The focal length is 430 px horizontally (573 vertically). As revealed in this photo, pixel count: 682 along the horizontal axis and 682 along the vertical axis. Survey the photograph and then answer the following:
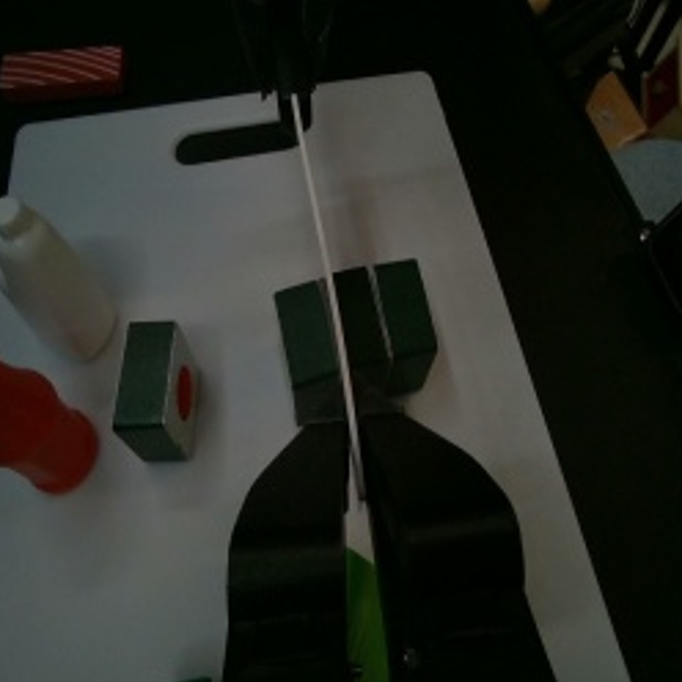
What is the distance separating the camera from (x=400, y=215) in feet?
0.824

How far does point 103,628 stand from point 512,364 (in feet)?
0.685

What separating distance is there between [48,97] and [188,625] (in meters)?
0.257

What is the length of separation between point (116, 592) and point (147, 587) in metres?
0.012

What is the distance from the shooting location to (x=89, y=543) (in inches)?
7.36

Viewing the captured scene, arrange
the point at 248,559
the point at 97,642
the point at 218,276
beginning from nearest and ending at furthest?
the point at 248,559
the point at 97,642
the point at 218,276

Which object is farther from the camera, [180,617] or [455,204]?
[455,204]

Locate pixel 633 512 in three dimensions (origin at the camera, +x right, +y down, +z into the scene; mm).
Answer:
(140, 62, 202)

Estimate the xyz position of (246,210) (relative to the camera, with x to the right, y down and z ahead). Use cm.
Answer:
(-5.4, -5.6, 24.8)

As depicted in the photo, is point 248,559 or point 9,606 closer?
point 248,559

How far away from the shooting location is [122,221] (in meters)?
0.243

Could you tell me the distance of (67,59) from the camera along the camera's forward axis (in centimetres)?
27.8

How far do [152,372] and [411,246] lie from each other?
144 millimetres

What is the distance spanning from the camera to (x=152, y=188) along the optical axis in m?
0.251

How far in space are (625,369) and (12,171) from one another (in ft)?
1.166

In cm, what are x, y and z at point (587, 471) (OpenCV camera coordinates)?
(12.0, 4.8, 20.7)

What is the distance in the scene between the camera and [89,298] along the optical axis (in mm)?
200

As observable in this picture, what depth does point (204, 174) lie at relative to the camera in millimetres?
255

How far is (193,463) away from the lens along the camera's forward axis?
0.656ft

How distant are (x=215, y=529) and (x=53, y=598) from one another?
0.068m

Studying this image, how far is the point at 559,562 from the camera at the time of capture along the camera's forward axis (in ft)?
0.629

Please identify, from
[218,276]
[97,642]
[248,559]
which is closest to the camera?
[248,559]

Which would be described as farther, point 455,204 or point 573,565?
point 455,204
